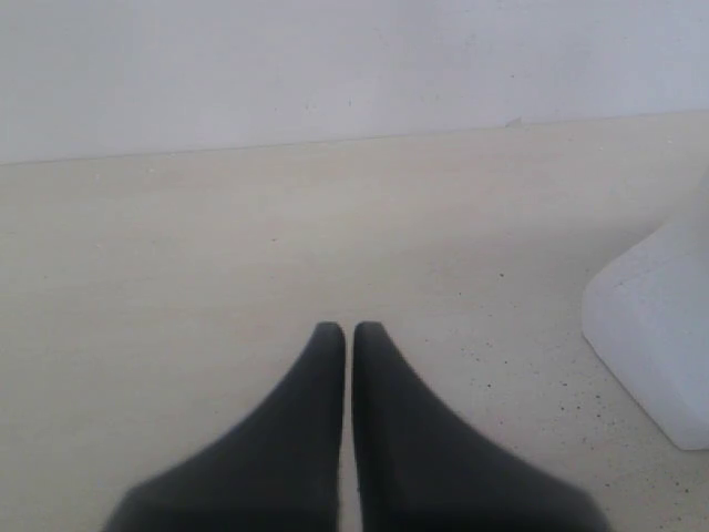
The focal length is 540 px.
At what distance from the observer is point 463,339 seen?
1.278 feet

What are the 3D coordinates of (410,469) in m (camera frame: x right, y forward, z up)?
(0.007, 0.062, -0.026)

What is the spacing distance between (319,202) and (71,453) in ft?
1.06

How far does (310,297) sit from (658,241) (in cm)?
24.4

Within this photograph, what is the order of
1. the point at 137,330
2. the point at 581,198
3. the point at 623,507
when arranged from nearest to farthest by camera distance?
the point at 623,507
the point at 137,330
the point at 581,198

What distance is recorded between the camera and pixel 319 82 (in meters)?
0.65

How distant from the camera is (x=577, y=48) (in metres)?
0.69

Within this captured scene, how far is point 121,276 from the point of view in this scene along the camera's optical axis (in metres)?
0.46

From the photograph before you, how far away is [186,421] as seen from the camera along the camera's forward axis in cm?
33.6

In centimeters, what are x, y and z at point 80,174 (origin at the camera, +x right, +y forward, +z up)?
(-31.2, 63.0, 7.7)

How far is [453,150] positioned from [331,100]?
0.532ft

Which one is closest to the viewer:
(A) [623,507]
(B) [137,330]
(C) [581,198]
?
(A) [623,507]

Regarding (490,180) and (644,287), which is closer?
(644,287)

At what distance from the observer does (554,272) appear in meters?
0.46

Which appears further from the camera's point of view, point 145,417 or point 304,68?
point 304,68

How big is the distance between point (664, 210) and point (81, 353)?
0.53m

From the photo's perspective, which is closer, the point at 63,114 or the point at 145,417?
the point at 145,417

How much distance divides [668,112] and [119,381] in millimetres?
769

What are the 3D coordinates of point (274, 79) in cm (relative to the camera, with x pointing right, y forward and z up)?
(-9.1, 63.9, 18.9)

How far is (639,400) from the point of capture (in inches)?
13.24

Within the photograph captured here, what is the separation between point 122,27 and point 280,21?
0.17 metres

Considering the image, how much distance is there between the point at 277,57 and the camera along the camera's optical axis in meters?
0.62

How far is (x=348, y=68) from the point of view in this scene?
25.52 inches
